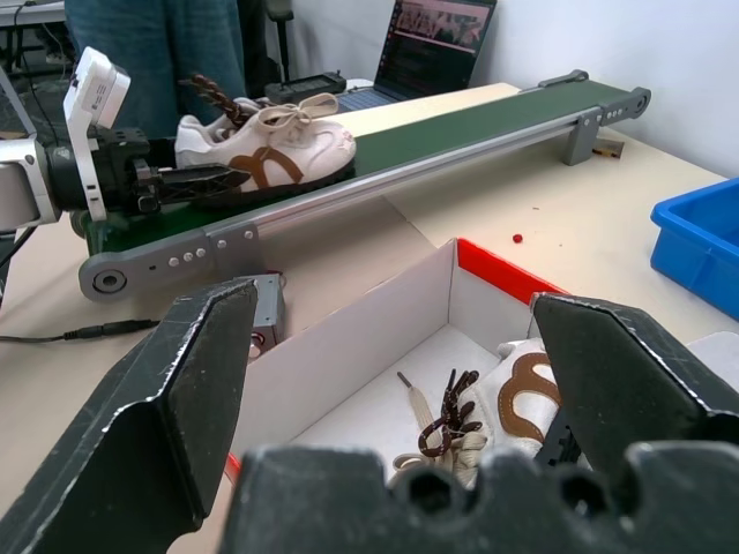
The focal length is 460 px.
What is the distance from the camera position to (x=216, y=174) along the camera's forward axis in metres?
0.362

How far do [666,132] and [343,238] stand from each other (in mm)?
477

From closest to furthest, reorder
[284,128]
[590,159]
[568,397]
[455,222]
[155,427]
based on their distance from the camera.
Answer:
[155,427] → [568,397] → [284,128] → [455,222] → [590,159]

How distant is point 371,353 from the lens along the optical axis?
307 mm

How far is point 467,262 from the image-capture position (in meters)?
0.316

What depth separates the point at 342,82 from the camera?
1.140m

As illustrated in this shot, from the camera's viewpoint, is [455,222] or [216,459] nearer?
[216,459]

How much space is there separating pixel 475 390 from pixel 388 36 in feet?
3.395

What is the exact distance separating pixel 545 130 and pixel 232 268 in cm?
38.8

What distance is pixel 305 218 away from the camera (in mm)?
407

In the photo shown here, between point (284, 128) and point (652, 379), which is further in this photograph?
point (284, 128)

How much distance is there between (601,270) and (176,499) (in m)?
0.434

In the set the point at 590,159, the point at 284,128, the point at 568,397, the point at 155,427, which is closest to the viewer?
the point at 155,427

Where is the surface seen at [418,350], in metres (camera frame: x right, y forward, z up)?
(0.041, 0.344, -0.054)

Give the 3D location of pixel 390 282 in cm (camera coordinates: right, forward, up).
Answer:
(1.7, 28.8, -0.3)

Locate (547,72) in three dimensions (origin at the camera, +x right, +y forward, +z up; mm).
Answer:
(307, 758, 345)

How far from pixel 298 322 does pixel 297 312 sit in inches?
0.47

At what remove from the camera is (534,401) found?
0.232m

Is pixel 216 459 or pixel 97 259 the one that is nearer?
pixel 216 459

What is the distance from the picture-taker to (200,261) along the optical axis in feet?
1.194

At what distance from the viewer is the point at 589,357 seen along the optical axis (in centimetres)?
8.3

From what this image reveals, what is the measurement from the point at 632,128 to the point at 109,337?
27.79 inches

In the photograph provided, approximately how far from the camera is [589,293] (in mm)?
397
